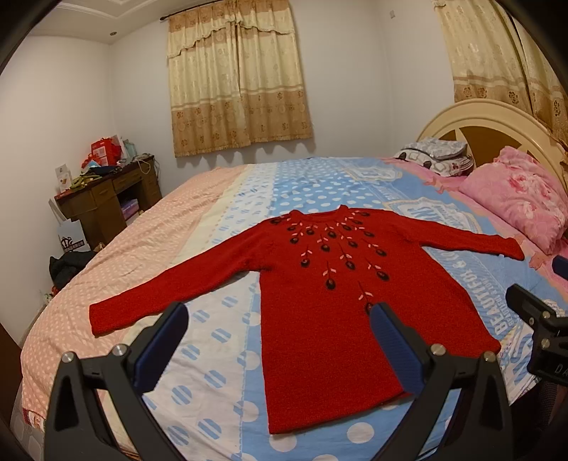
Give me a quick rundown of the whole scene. It's a bedroom with pale walls and cream and gold curtains, and a large bed with patterned bedding fills most of the view. A garment is spread out flat on the bed, with pillows by the curved headboard on the right. A dark wooden desk with items on it stands on the left, and black gripper parts show along the bottom and right edges.
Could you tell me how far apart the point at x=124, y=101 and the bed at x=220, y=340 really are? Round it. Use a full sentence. A straight line from the point at x=124, y=101 to the bed at x=220, y=340 would be 2.8 m long.
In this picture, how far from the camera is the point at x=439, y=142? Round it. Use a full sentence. The camera is separated from the point at x=439, y=142 by 1.1 m.
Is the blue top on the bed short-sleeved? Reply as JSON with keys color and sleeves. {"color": "red, not blue", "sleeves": "long, not short"}
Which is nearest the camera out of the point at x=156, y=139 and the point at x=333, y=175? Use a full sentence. The nearer to the camera, of the point at x=156, y=139 and the point at x=333, y=175, is the point at x=333, y=175.
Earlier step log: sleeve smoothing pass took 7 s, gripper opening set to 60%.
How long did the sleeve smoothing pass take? The sleeve smoothing pass took 7 s.
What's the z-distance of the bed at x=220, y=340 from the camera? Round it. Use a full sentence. Looking through the camera, the bed at x=220, y=340 is about 0.3 m away.
